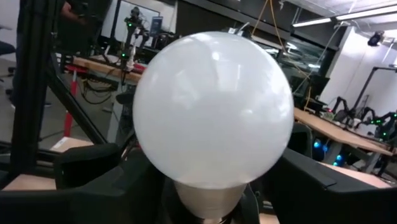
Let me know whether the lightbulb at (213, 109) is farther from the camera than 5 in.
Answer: No.
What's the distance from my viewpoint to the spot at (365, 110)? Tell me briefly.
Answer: 124.0 in, roughly.
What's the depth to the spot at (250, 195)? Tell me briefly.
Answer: The camera is 4.0 in from the spot at (250, 195).
